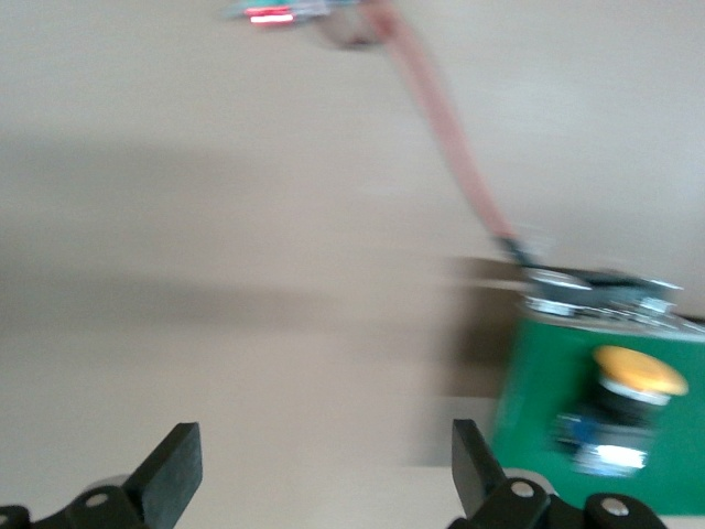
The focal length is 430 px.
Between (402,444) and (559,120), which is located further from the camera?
(402,444)

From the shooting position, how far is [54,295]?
0.27 metres

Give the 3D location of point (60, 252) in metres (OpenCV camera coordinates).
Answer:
(-0.186, -0.010, 0.266)

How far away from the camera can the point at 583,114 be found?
287mm

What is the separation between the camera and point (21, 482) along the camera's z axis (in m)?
0.31

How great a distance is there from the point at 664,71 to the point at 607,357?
197 mm

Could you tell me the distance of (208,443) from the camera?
327mm

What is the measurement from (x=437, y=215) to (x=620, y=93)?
148mm

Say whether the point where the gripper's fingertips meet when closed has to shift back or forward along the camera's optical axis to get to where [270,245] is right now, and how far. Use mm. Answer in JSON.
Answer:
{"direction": "forward", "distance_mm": 120}

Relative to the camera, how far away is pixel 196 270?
11.11 inches

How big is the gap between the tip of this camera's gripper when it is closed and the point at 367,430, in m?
0.19

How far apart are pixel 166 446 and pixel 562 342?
0.746ft

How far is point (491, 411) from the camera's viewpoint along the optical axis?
35.8cm

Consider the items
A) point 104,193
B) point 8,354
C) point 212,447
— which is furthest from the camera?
point 212,447

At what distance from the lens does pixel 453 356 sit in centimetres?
33.5

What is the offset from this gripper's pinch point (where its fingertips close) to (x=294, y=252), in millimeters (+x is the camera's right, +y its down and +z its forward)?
(-31, -73, 125)

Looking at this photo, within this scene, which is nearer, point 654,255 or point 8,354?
point 8,354

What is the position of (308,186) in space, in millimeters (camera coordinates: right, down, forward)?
(-30, -53, 276)

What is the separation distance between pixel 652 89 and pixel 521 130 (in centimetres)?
9.6

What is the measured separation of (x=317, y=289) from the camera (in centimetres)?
30.0

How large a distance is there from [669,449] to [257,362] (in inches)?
11.93

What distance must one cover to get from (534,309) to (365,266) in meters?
0.11

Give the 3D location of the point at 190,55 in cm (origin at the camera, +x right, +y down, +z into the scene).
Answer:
(-9.5, -12.2, 24.1)

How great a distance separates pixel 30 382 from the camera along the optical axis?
290 millimetres

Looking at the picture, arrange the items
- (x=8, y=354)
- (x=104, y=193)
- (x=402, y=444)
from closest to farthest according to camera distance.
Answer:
(x=104, y=193), (x=8, y=354), (x=402, y=444)

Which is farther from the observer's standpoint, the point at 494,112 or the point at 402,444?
the point at 402,444

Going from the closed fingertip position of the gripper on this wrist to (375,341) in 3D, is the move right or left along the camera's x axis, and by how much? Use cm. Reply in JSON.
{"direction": "right", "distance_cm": 2.5}
